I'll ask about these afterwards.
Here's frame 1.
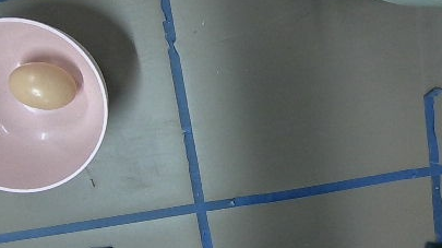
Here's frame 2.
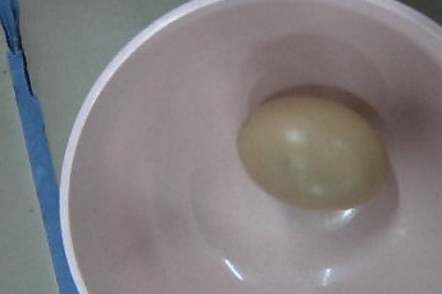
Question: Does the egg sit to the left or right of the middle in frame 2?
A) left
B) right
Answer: B)

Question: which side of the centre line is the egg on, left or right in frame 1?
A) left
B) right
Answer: A)

